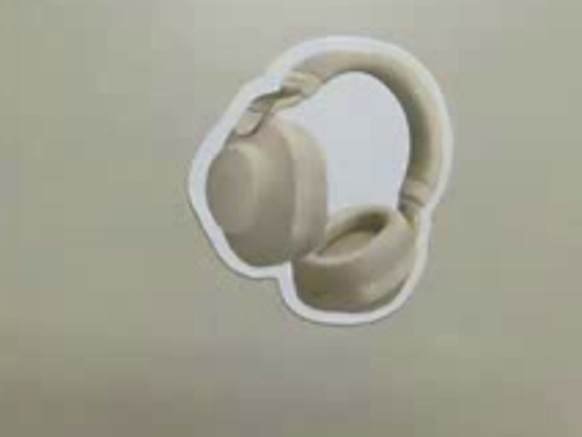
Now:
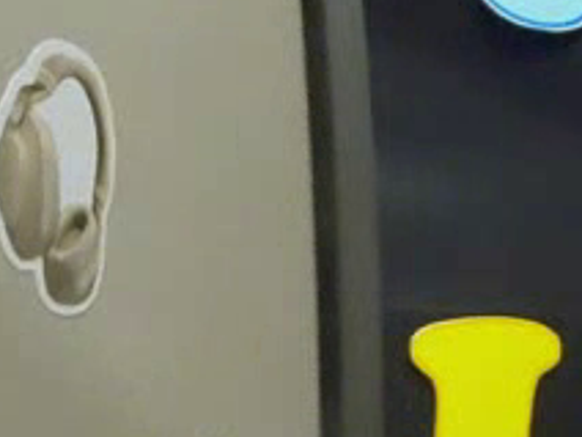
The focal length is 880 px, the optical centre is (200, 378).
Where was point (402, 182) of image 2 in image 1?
out of view
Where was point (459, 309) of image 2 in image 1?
out of view
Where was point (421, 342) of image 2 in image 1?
out of view
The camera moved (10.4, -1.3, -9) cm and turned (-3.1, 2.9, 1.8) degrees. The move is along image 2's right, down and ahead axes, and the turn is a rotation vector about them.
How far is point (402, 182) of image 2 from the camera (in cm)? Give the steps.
In image 1: out of view, so can't triangulate
Depth by eye ≈ 82.9 cm
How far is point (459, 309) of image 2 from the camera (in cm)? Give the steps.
In image 1: out of view, so can't triangulate
Depth by eye ≈ 84.7 cm
